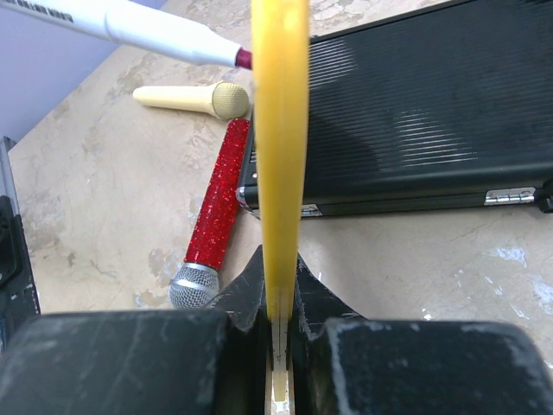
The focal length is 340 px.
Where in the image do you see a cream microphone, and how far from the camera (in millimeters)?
[186, 97], 476 millimeters

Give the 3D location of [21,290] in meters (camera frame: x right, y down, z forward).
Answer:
(-0.389, 0.115, 0.497)

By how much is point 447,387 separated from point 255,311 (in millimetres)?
57

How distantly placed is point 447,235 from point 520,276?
0.200ft

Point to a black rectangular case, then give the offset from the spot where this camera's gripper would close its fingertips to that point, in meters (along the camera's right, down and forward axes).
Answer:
[415, 112], offset (0.113, -0.103, 0.138)

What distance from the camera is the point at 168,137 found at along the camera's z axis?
51.2cm

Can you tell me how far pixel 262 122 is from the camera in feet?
0.18

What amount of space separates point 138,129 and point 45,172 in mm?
219

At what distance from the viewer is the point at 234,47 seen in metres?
0.07

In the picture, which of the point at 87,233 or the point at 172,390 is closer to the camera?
the point at 172,390

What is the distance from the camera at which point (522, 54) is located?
10.64 inches

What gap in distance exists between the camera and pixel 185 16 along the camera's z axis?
65.0cm

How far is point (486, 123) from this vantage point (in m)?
0.26

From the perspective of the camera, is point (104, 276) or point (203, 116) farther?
point (203, 116)

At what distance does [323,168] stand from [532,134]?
156 mm

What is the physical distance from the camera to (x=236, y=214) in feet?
1.30

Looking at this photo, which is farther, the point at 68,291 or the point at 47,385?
the point at 68,291

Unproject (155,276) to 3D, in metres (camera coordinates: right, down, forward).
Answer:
(-0.155, 0.077, 0.412)

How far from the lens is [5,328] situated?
1.558 ft
